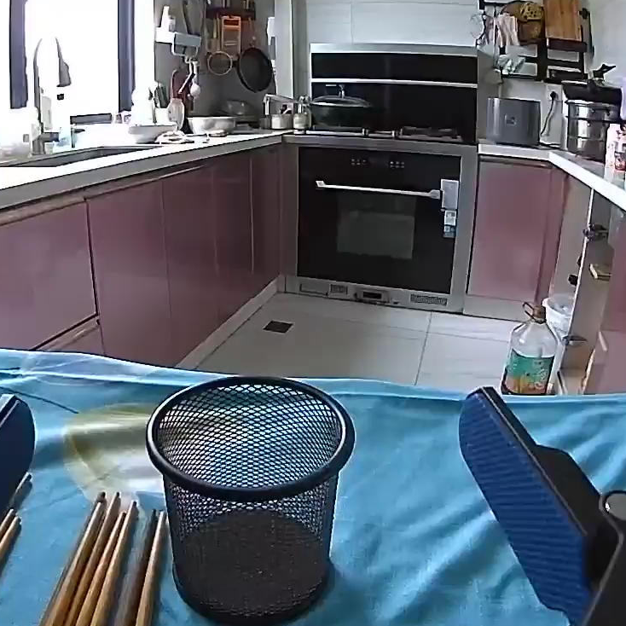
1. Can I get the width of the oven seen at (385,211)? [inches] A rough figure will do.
32 in
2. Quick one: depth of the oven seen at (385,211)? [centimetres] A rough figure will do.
234 cm
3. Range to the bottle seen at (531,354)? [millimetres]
1511 mm
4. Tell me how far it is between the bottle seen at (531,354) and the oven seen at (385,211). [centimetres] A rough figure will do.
102 cm
